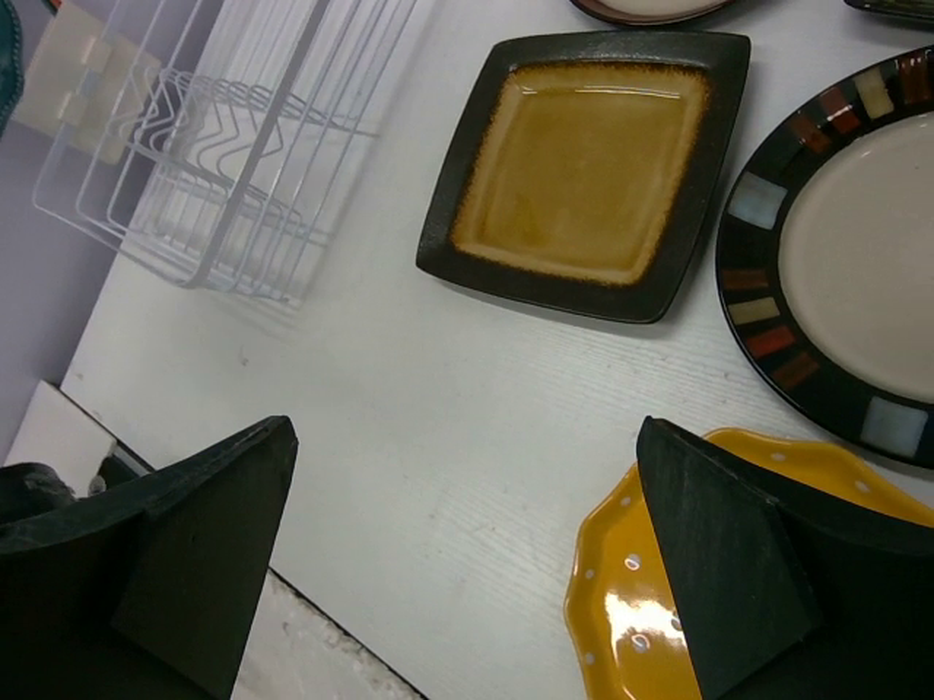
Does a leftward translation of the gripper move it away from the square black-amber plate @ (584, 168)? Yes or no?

Yes.

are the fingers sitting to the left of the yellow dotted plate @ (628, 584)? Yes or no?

Yes.

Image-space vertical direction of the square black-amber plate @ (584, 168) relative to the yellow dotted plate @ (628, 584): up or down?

Up.

